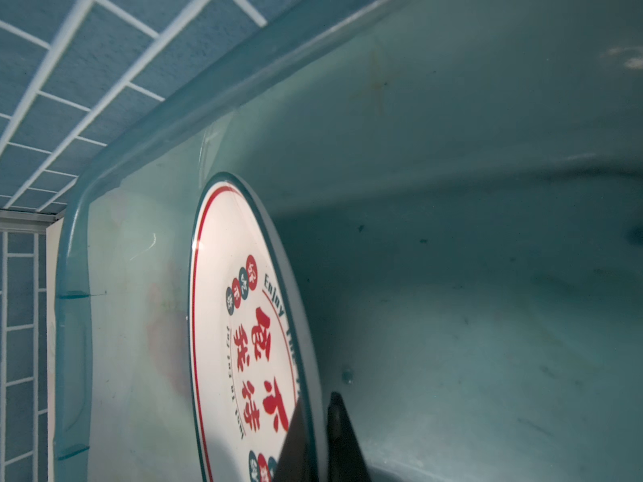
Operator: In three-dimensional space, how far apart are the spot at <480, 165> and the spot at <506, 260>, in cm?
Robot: 4.1 centimeters.
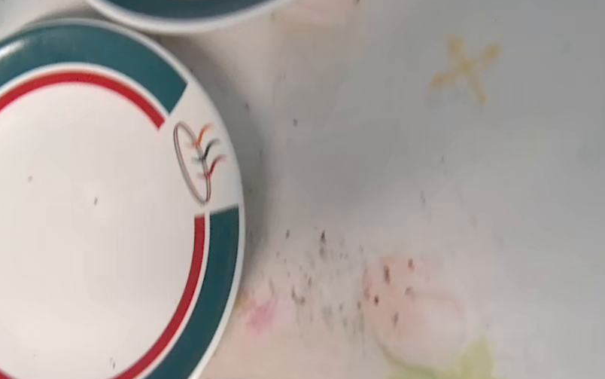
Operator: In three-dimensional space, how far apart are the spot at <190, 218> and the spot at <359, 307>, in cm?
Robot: 7.8 centimeters.
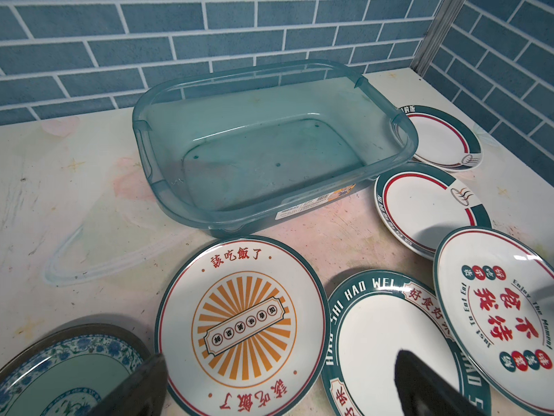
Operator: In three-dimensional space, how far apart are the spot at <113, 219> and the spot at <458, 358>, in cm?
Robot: 44.8 centimeters.
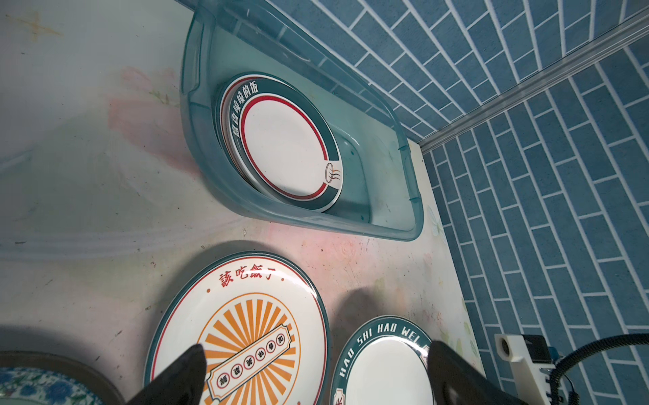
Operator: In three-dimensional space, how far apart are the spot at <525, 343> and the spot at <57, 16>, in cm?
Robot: 59.7 centimeters.
